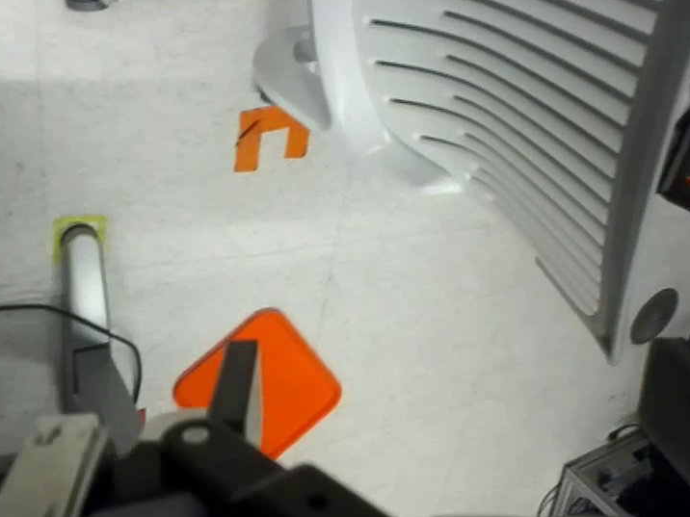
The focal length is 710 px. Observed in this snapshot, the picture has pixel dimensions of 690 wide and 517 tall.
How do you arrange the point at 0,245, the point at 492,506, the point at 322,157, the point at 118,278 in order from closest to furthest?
the point at 0,245 < the point at 118,278 < the point at 322,157 < the point at 492,506

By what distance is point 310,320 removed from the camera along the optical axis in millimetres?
1614

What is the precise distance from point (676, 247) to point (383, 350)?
1.047 metres

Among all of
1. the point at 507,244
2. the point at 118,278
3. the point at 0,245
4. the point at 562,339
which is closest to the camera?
the point at 0,245

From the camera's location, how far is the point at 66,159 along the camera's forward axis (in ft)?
3.820

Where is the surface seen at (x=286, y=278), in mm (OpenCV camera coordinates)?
(-126, 44, 1519)

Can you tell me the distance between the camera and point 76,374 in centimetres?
124.0

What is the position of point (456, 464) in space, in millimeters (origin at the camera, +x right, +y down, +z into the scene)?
(353, 656, 2227)

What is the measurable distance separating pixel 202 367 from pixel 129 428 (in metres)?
0.423

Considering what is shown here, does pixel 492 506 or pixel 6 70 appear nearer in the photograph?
pixel 6 70

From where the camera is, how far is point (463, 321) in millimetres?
1898

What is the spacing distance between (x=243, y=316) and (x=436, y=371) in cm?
66.8

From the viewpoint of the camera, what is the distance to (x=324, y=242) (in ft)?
5.012

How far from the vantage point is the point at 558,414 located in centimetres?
240.9

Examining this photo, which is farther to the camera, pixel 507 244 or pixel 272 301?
pixel 507 244

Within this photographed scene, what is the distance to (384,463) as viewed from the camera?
2026mm

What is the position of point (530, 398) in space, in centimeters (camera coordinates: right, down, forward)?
(59.5, 44.9, 226.4)

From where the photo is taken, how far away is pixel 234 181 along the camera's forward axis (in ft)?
4.416

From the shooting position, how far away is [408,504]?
7.223 ft

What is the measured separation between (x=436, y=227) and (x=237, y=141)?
1.885 ft

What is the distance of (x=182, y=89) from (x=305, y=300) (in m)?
0.564

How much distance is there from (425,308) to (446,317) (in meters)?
0.092

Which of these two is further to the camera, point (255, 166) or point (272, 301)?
point (272, 301)
